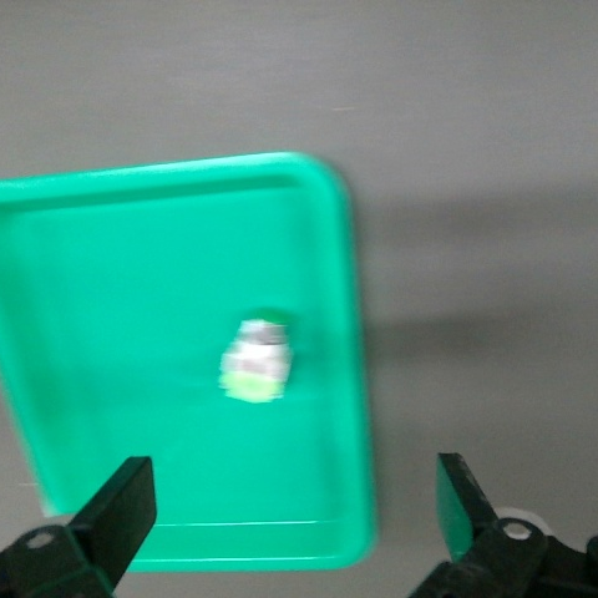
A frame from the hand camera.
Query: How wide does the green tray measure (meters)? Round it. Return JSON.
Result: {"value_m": 0.27}
